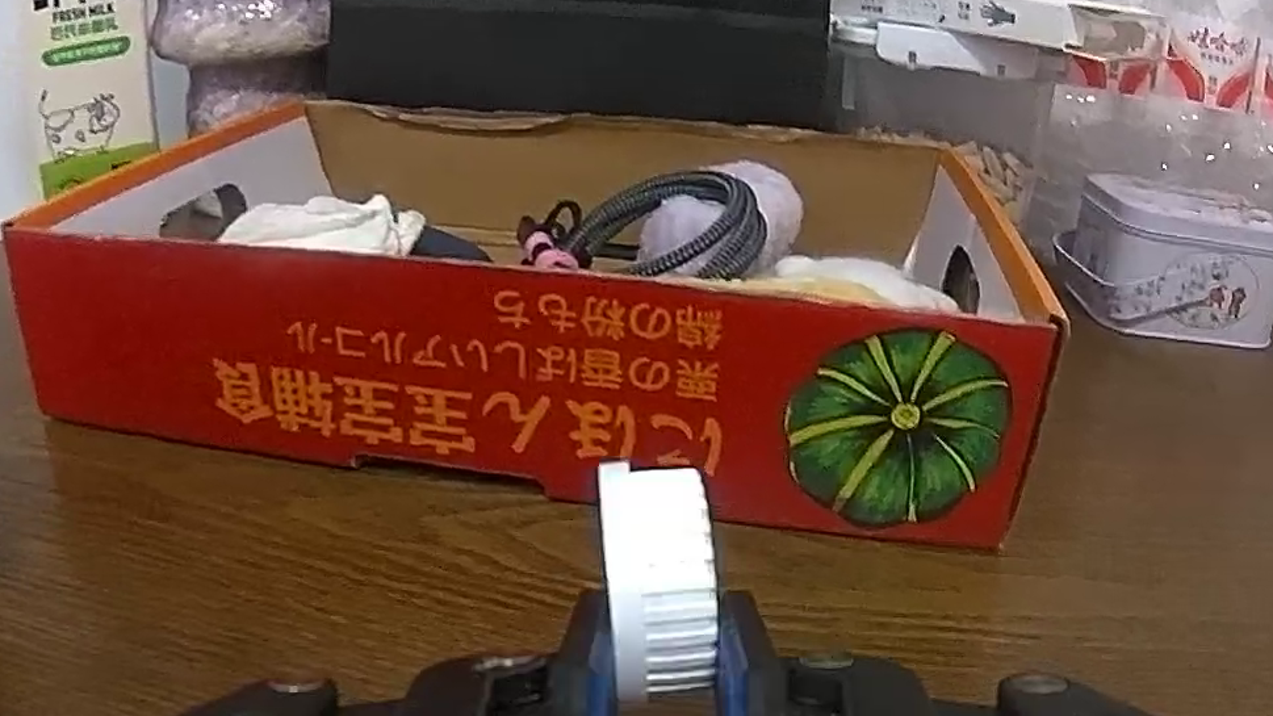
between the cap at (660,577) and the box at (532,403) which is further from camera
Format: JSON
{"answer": "box"}

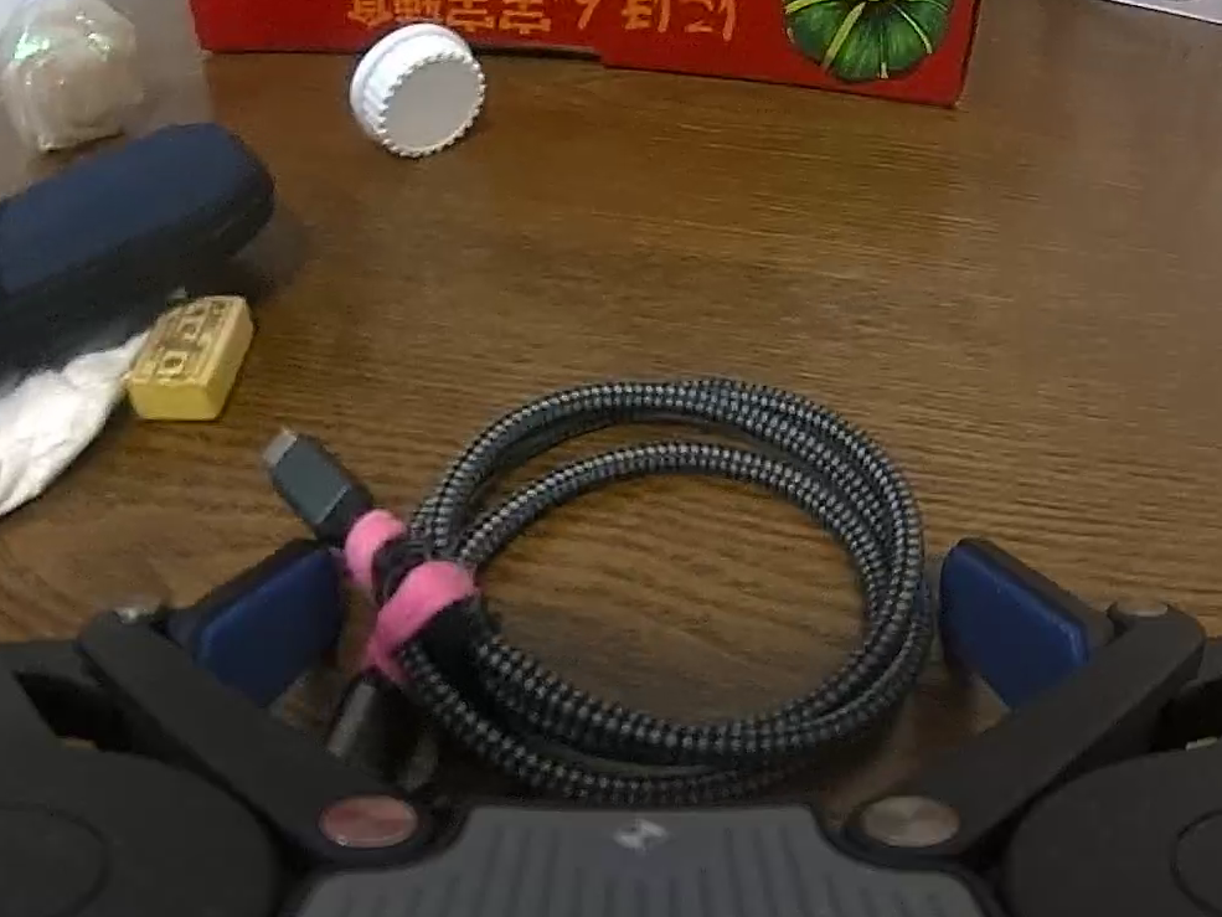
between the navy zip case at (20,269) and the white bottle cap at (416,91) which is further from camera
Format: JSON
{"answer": "white bottle cap"}

